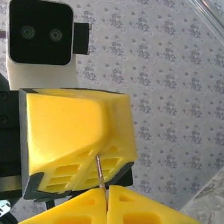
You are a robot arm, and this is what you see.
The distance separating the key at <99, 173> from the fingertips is 0.011 m.
